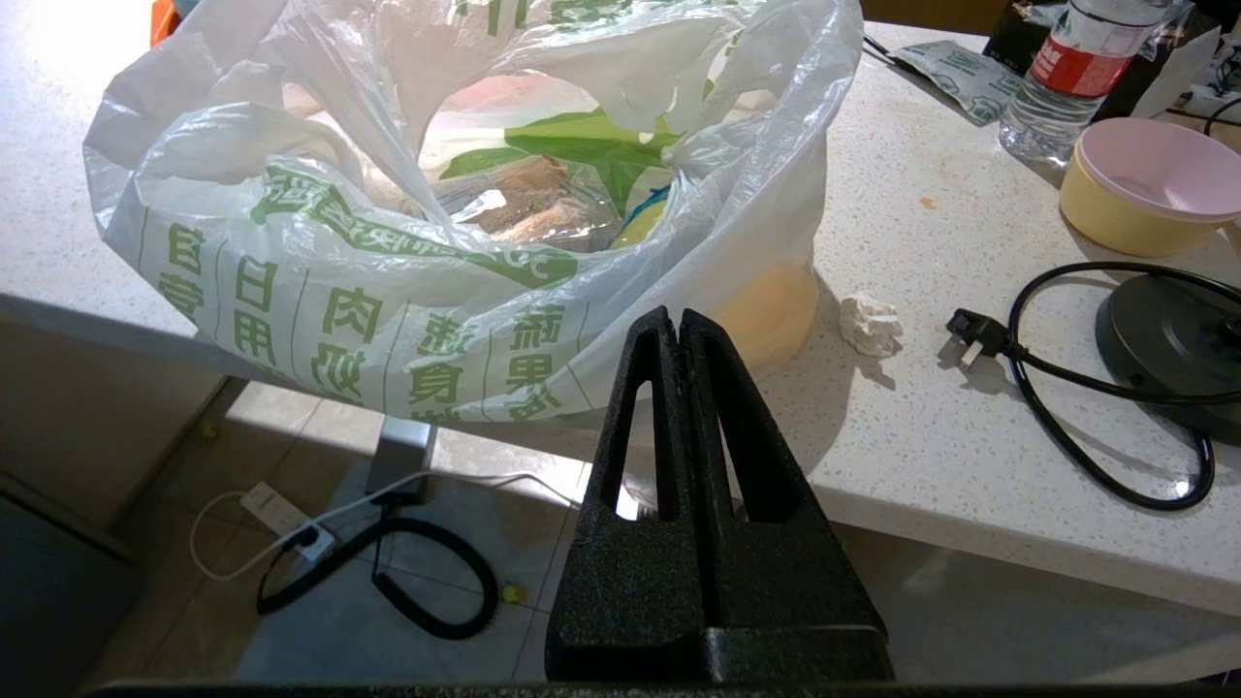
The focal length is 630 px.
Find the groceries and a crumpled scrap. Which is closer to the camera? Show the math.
Groceries: at (543, 194), depth ≈ 46.2 cm
Crumpled scrap: at (869, 323), depth ≈ 41.4 cm
Comparison: 41.4 < 46.2
Answer: crumpled scrap
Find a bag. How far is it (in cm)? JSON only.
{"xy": [388, 242], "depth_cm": 33.1}
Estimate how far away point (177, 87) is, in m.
0.348
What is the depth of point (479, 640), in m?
1.064
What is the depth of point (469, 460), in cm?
130.9
